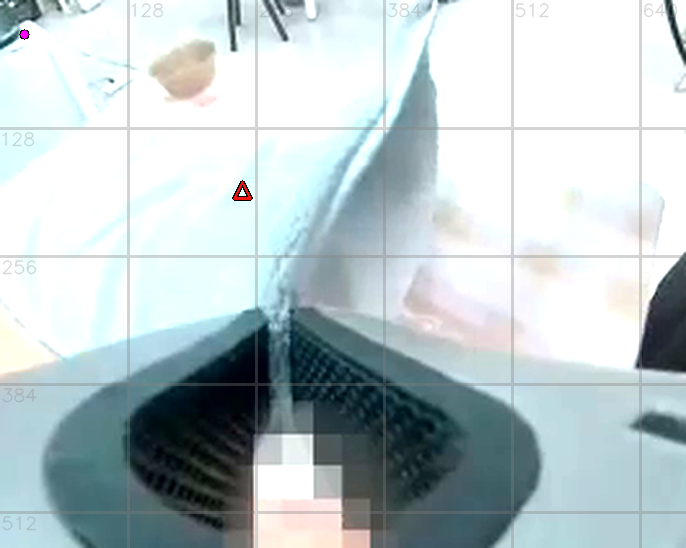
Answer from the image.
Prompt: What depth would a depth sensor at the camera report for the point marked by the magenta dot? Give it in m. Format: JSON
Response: {"answer_m": 1.179}

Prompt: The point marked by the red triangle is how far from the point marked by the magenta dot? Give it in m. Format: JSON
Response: {"answer_m": 1.817}

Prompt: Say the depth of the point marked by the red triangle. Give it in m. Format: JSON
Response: {"answer_m": 0.389}

